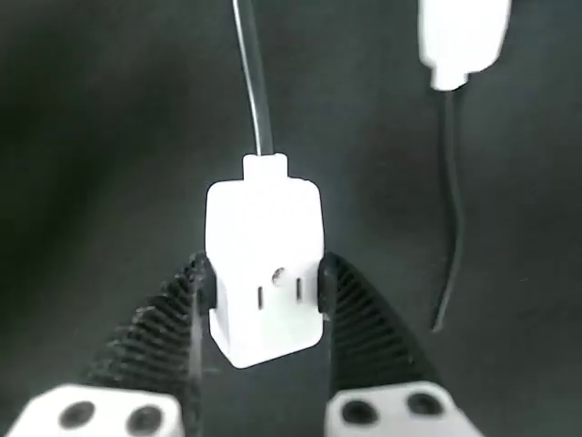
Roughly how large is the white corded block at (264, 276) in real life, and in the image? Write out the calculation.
True span ≈ 6.4 cm
Edges: (264, 156), (264, 360)
Apparent span = 360 - 156 = 204 px
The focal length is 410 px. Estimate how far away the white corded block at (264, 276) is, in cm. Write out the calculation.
Depth = focal length · true span / apparent span = 410 · 6.4 / 204 = 12.9 cm
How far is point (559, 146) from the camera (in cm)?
18.3
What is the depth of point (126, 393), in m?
0.076
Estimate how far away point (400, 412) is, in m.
0.072
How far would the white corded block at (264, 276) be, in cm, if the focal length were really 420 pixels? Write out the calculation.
Depth = focal length · true span / apparent span = 420 · 6.4 / 204 = 13.2 cm
